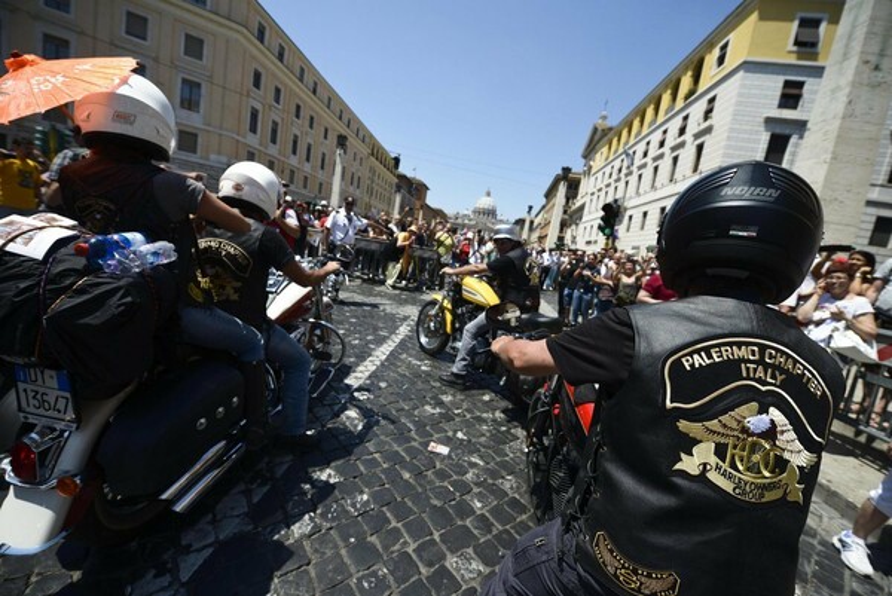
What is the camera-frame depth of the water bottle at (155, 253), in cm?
160.8
